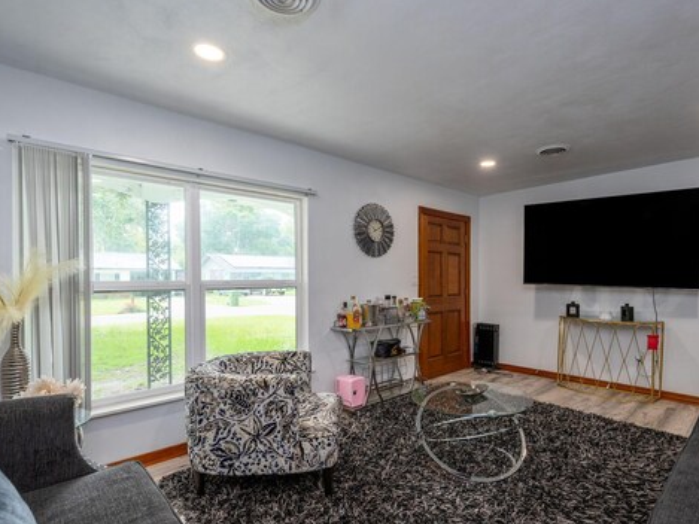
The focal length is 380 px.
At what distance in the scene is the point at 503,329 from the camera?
5018mm

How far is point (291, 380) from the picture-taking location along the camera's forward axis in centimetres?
202

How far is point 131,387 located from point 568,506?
2.89 m

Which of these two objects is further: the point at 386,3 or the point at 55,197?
the point at 55,197

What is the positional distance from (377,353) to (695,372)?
3.17m

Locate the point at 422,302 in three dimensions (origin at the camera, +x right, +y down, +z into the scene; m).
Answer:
(0.85, 0.47, 4.27)

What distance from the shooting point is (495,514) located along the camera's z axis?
189 cm

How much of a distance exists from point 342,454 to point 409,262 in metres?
2.39

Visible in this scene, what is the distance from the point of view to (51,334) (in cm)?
241

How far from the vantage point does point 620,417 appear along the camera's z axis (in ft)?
10.2

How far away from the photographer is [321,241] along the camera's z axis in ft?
12.2

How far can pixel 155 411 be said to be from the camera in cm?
282

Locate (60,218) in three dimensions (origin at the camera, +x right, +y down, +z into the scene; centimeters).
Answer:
(-167, -25, 248)

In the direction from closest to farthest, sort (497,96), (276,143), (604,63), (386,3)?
(386,3) < (604,63) < (497,96) < (276,143)

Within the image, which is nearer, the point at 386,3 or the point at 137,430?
the point at 386,3

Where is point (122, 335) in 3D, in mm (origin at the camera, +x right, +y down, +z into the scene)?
(-1537, 520, 2831)

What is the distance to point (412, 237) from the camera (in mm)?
4526

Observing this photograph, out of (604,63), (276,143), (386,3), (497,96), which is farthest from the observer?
(276,143)

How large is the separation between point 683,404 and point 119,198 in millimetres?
5241

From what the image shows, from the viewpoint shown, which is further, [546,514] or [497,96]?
[497,96]

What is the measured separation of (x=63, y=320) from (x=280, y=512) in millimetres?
1687

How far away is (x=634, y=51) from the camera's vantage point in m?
1.87

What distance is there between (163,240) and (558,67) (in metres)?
2.82
